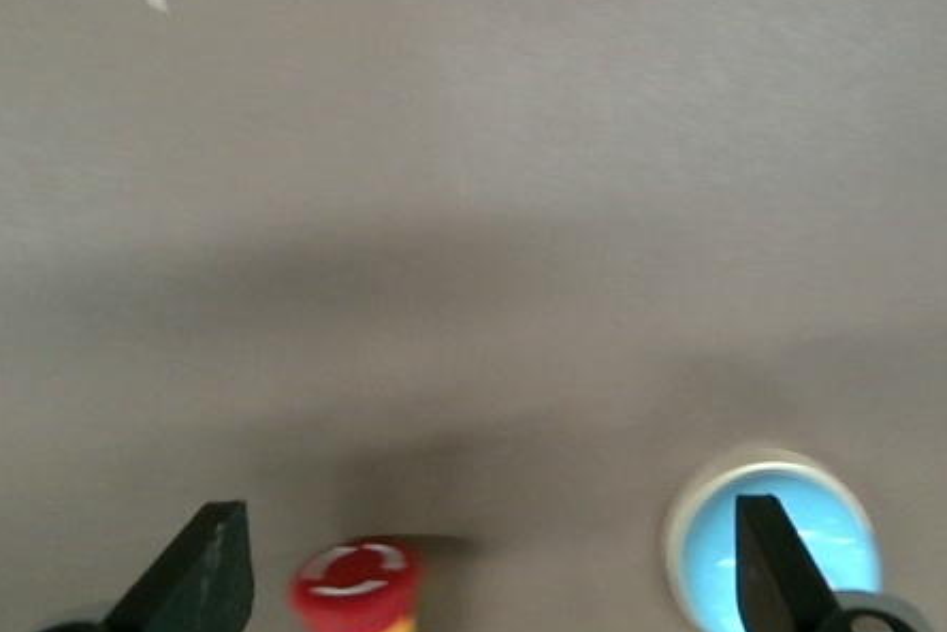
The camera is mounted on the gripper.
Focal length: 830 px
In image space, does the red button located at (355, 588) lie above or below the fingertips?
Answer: The red button located at (355, 588) appears below the fingertips in the shot.
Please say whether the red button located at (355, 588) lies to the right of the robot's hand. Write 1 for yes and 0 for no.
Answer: 0
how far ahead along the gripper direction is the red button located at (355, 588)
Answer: 0.071 m more.
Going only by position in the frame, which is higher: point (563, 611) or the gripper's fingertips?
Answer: The gripper's fingertips are higher in the frame.
